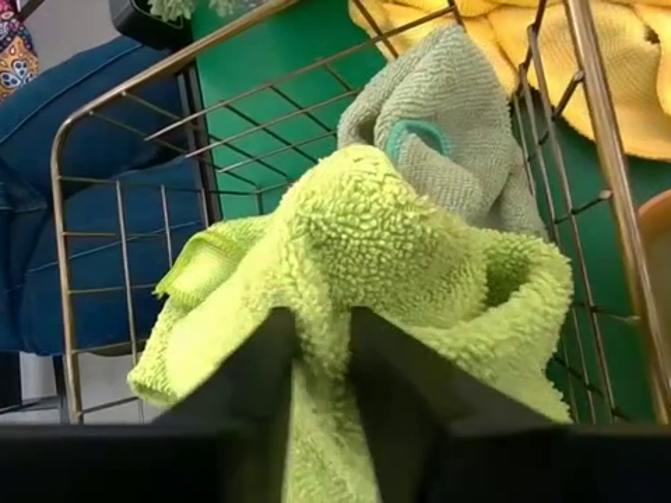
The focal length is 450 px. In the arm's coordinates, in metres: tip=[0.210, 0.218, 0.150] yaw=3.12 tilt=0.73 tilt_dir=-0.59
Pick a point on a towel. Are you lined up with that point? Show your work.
Towel: pixel (357, 245)
Going straight down, the gripper lands at: (479, 290)
Error right in the picture ≈ 0.013 m, after correcting for the viewing angle (in raw pixels, the point is left of the landing spot)
Error up in the picture ≈ 0.019 m
Picture right, in the arm's axes = (cos(yaw), sin(yaw)) = (cos(3.12), sin(3.12)) = (-1.000, 0.022)
Picture up, in the arm's axes = (-sin(yaw), cos(yaw)) = (-0.022, -1.000)
Move = error right × picture right + error up × picture up = 0.013 × (-1.000, 0.022) + 0.019 × (-0.022, -1.000) = (-0.013, -0.019) m
New position = tip + move = (0.210, 0.218) + (-0.013, -0.019) = (0.197, 0.199) m
Length of the move = √((-0.013)² + (-0.019)²) = 0.023 m
Lined up (within 0.02 m)? 0.023 ≥ 0.02, so no
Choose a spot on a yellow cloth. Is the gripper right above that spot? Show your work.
Yellow cloth: pixel (667, 74)
Going straight down, the gripper lands at: (479, 290)
Error right in the picture ≈ 0.071 m
Error up in the picture ≈ 0.084 m
Picture right, in the arm's axes = (cos(yaw), sin(yaw)) = (cos(3.12), sin(3.12)) = (-1.000, 0.022)
Picture up, in the arm's axes = (-sin(yaw), cos(yaw)) = (-0.022, -1.000)
Move = error right × picture right + error up × picture up = 0.071 × (-1.000, 0.022) + 0.084 × (-0.022, -1.000) = (-0.073, -0.082) m
New position = tip + move = (0.210, 0.218) + (-0.073, -0.082) = (0.137, 0.136) m
Length of the move = √((-0.073)² + (-0.082)²) = 0.110 m
Lined up (within 0.02 m)? 0.110 ≥ 0.02, so no
